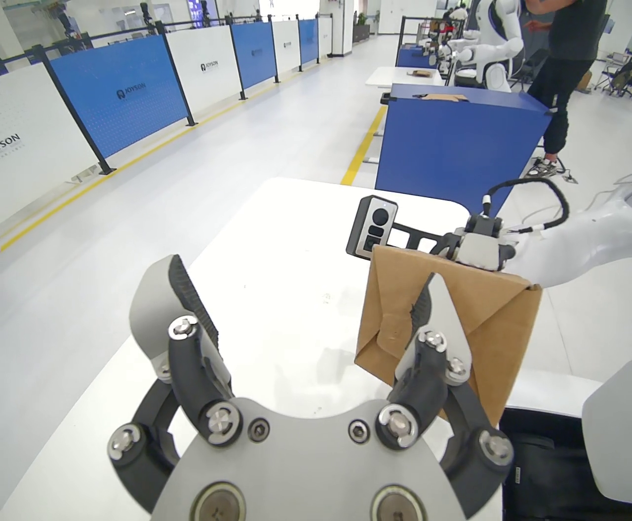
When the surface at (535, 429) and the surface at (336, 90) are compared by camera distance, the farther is the surface at (336, 90).
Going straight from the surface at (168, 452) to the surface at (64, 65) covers 322.7 cm.
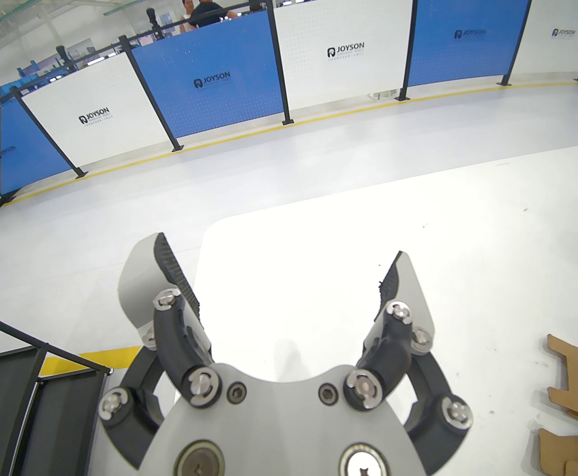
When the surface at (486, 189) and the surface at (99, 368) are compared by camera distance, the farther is the surface at (99, 368).
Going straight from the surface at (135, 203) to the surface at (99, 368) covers 139.5 cm.
